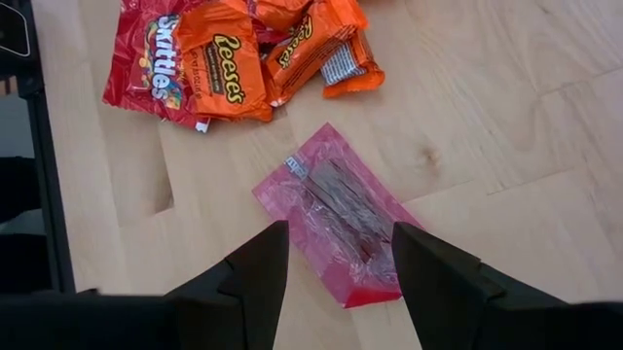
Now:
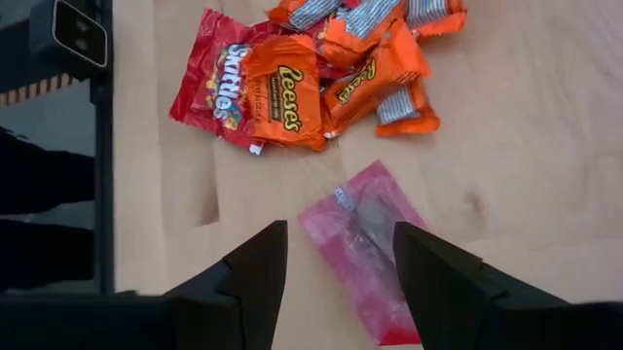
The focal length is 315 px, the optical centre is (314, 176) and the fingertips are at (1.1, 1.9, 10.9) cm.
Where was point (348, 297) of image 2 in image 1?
[310, 264]
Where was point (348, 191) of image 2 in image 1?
[300, 158]
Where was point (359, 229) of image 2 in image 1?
[315, 197]
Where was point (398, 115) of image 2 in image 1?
[342, 73]
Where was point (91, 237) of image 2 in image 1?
[45, 242]
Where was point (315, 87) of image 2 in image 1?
[255, 54]
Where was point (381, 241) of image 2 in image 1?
[337, 206]
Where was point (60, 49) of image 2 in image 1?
out of view
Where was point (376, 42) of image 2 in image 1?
out of view
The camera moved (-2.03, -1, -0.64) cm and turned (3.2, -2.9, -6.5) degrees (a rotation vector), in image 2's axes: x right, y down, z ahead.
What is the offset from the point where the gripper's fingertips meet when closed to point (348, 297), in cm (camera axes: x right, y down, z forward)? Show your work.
In image 1: (310, 264)
Lens distortion: small
Corrected for the turn = (310, 264) rotated by (-3.2, 2.9, 6.5) degrees = (315, 283)
Parallax in x = 315 - 348 = -33 px
Pixels from centre = 315 - 314 = 1 px
Depth = (focal length × move right - pixels from centre × move ahead) / parallax = (315 × (-2.03) - 1 × (-0.64)) / (-33) = (-639.45 - (-0.64)) / (-33) = -638.81 / (-33) = 19.4 cm
Right of the camera = (x - centre x) × depth / focal length = (348 - 314) × 19.4 / 315 = 2.1 cm
Down from the camera = (y - centre y) × depth / focal length = (297 - 176) × 19.4 / 315 = 7.5 cm
Offset = (right, down, depth) - fingertips = (2.1, 7.5, 19.4) - (1.1, 1.9, 10.9) = (1.0, 5.6, 8.5) cm
Between the fingers? no
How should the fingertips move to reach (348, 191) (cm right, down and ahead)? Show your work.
In image 1: (300, 158)
Lens distortion: small
Corrected for the turn = (300, 158) rotated by (-3.2, 2.9, 6.5) degrees = (317, 175)
Parallax in x = 317 - 348 = -31 px
Pixels from centre = 317 - 314 = 3 px
Depth = (focal length × move right - pixels from centre × move ahead) / parallax = (315 × (-2.03) - 3 × (-0.64)) / (-31) = (-639.45 - (-1.92)) / (-31) = -637.53 / (-31) = 20.6 cm
Right of the camera = (x - centre x) × depth / focal length = (348 - 314) × 20.6 / 315 = 2.2 cm
Down from the camera = (y - centre y) × depth / focal length = (191 - 176) × 20.6 / 315 = 1.0 cm
Offset = (right, down, depth) - fingertips = (2.2, 1.0, 20.6) - (1.1, 1.9, 10.9) = (1.1, -0.9, 9.7) cm
Between the fingers? no
